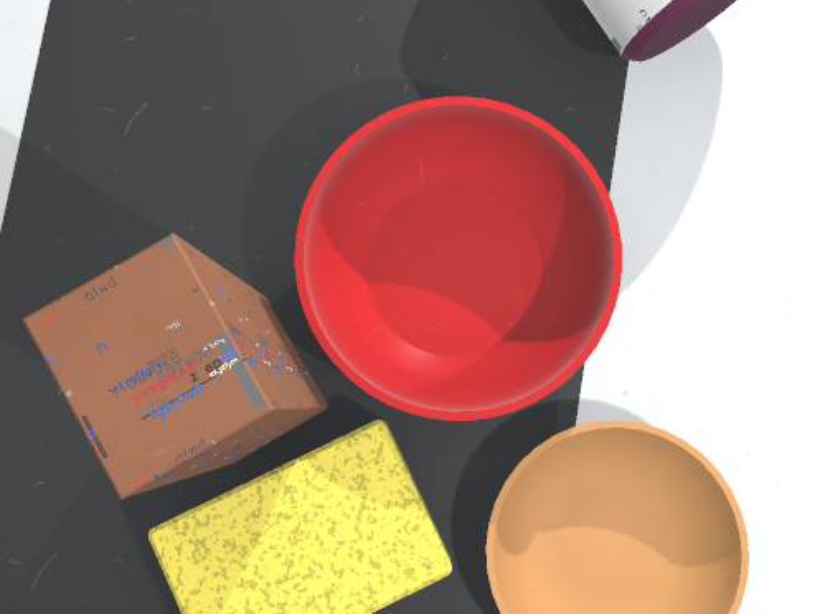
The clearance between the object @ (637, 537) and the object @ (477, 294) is 2 centimeters.
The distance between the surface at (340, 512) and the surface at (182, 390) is 15 centimeters.
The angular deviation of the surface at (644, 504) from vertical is 89 deg.
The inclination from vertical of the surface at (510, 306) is 90 deg.
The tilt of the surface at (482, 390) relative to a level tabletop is 54 deg.
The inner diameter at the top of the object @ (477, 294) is 12 centimeters.
